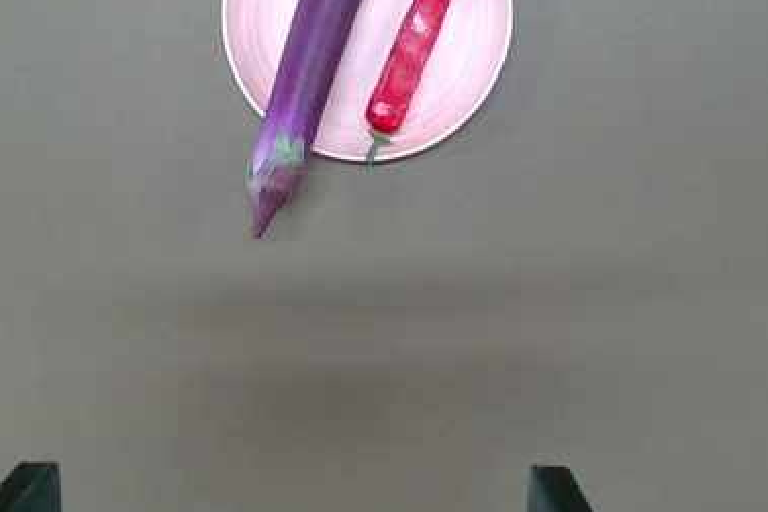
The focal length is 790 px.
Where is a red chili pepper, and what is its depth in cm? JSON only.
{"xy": [423, 23], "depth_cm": 52.0}
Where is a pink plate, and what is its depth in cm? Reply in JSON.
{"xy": [474, 84], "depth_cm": 53.9}
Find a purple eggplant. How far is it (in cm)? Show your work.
Position in the image: (323, 45)
Edges: (286, 44), (338, 62)
Span in the image = sqrt((338 - 286)^2 + (62 - 44)^2) = 55 px
True span: about 3.6 cm
Distance = focal length * true span / span in the image = 790 * 3.6 / 55 = 51.7 cm
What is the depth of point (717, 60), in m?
0.547
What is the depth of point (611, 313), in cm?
56.7
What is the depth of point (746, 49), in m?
0.545
